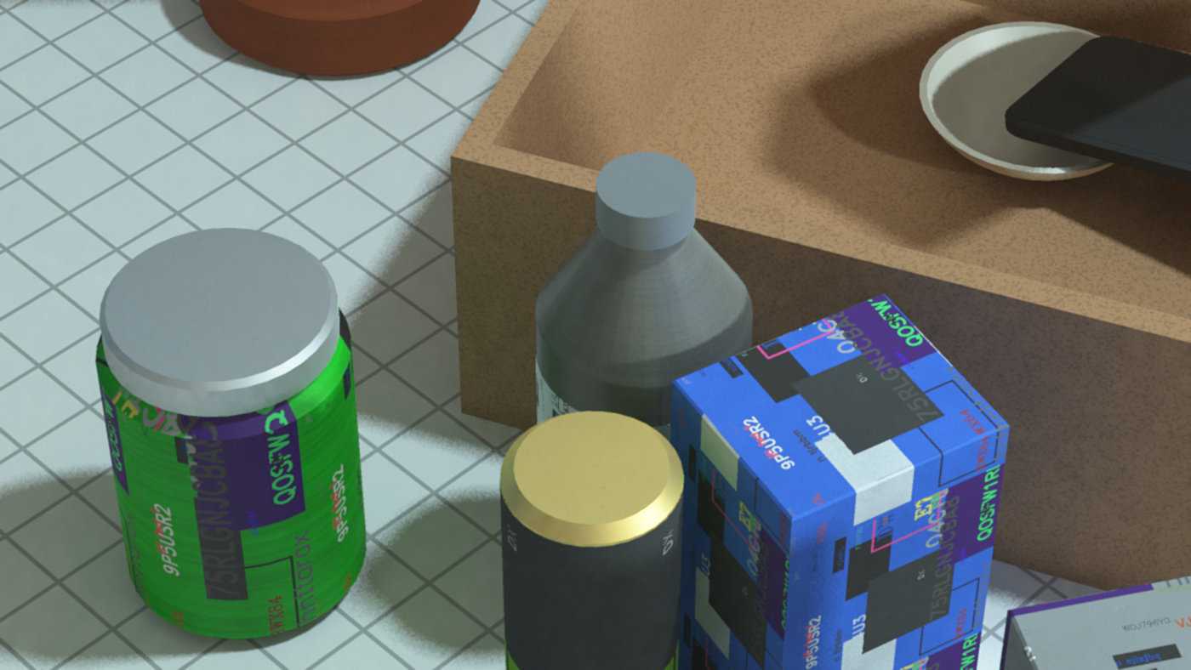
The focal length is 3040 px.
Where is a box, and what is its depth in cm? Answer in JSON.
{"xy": [836, 502], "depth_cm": 86.9}
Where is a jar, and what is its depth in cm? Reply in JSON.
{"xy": [232, 432], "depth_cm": 93.2}
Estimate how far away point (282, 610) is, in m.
0.99
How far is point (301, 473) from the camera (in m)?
0.95
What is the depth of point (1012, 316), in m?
0.95
